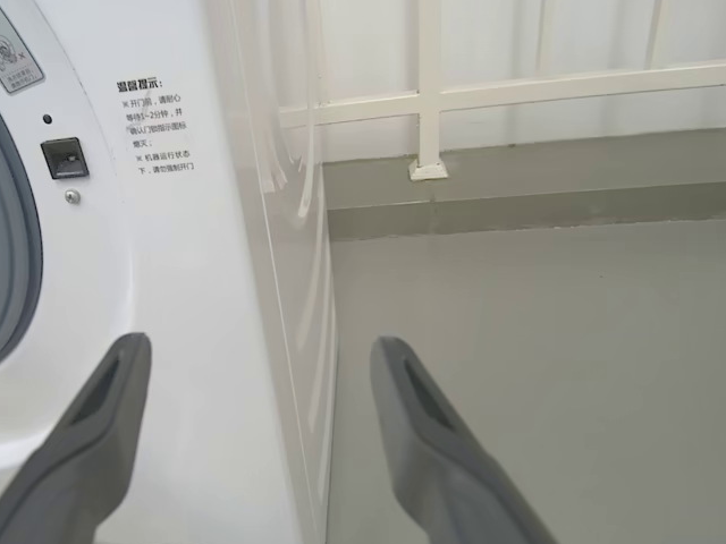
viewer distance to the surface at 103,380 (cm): 8.4
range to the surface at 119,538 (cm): 40.4
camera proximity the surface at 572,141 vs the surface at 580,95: surface at 580,95
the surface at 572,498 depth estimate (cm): 59.6
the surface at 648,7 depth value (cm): 99.0
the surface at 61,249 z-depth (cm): 29.5
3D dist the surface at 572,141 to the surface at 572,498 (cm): 78.8
